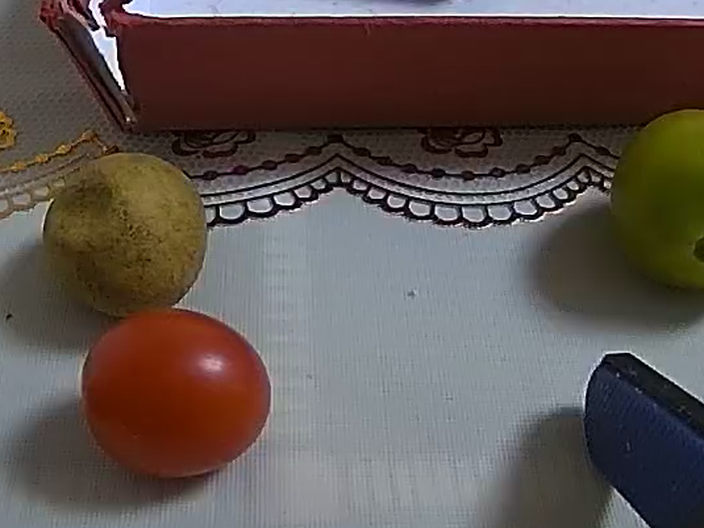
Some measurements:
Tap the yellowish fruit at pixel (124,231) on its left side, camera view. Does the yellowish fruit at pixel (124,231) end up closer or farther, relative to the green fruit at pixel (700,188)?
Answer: closer
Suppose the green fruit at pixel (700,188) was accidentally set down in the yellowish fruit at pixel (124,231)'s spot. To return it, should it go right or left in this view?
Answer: right
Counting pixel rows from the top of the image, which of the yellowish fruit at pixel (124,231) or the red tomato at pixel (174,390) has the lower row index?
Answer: the yellowish fruit
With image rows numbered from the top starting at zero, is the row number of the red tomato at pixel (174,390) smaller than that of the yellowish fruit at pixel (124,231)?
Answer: no
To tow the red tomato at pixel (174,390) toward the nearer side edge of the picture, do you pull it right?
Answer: no
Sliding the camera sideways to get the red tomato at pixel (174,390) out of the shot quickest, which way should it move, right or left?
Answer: right
